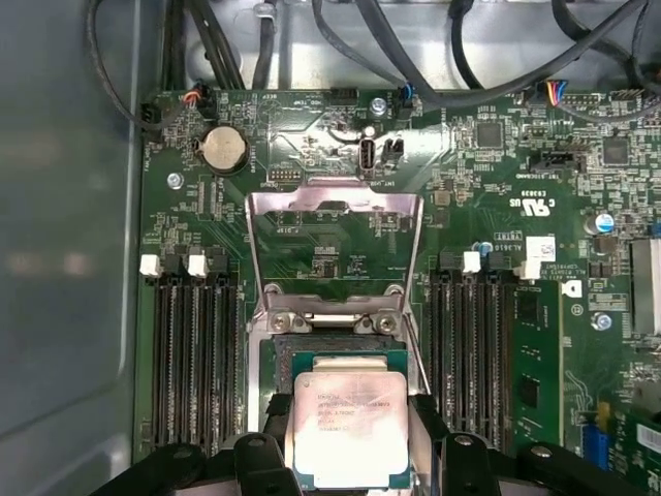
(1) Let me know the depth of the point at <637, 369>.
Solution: 18.1 centimeters.
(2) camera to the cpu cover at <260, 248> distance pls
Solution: 18.8 centimeters.
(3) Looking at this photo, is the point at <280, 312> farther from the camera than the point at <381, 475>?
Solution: Yes.
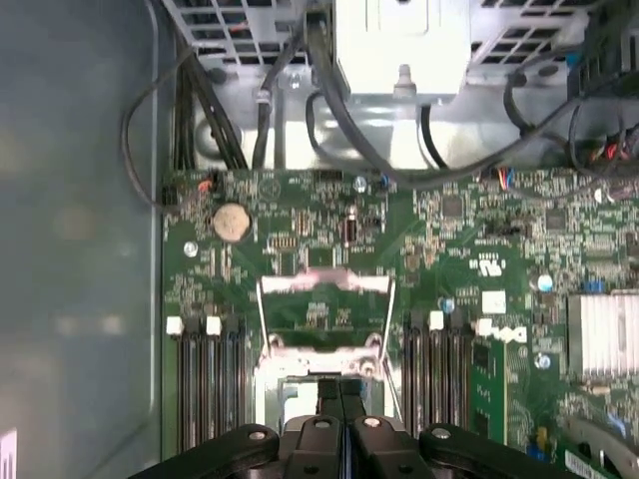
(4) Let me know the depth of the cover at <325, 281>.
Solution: 21.8 centimeters.
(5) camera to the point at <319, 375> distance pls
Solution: 21.3 centimeters.
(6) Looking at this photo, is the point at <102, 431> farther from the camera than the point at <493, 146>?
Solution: No.
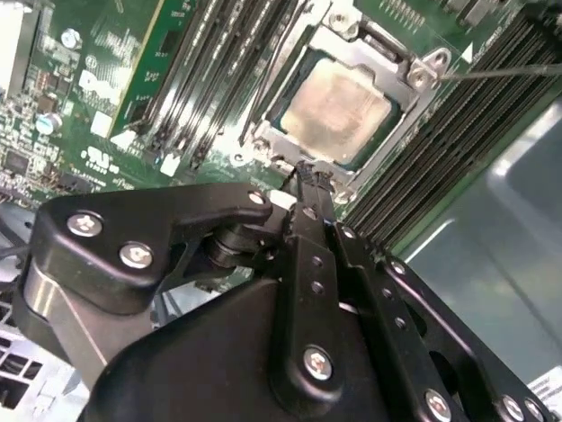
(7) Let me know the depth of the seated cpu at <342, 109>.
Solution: 17.0 centimeters.
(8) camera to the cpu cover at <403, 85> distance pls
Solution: 16.6 centimeters.
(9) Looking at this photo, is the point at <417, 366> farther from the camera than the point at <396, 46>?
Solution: No.
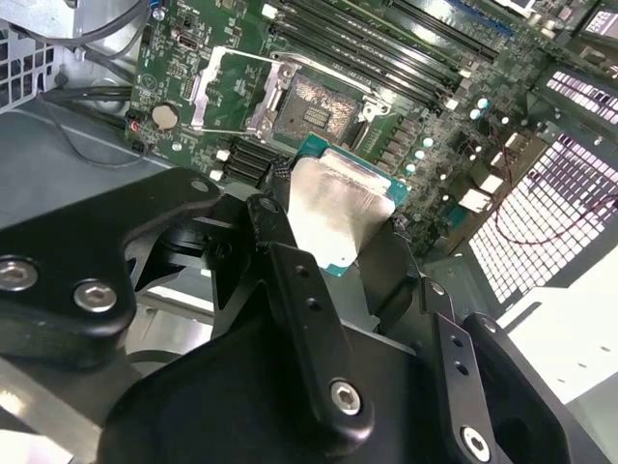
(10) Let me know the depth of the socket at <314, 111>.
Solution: 30.7 centimeters.
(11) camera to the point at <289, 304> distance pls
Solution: 7.6 centimeters.
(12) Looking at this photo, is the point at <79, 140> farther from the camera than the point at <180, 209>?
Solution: Yes.
